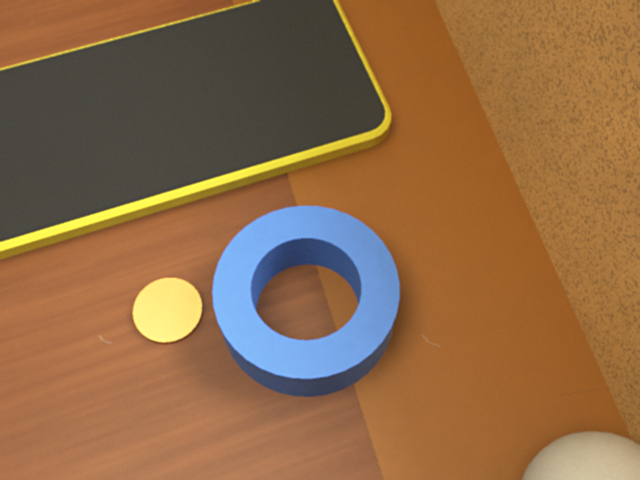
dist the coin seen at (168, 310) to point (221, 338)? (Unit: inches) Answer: 0.7
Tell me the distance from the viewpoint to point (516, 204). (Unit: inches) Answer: 10.0
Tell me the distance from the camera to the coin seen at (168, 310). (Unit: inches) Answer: 9.3
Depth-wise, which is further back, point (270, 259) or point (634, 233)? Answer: point (270, 259)
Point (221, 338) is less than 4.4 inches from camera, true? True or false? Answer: False
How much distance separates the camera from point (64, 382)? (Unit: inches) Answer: 9.0
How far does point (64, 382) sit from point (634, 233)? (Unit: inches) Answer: 6.5
